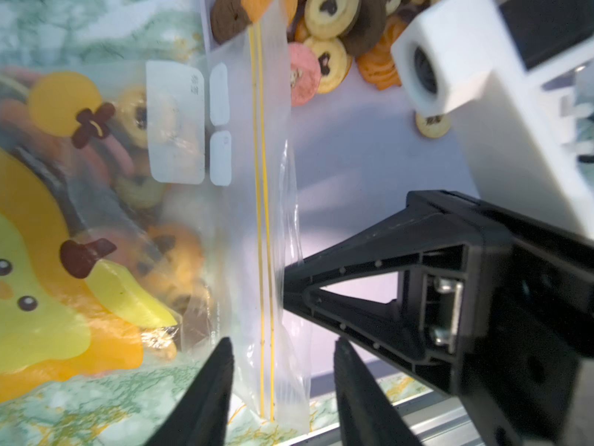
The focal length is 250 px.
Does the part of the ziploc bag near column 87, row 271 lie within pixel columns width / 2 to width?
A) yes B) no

B)

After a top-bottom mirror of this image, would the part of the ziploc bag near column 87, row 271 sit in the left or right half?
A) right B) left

B)

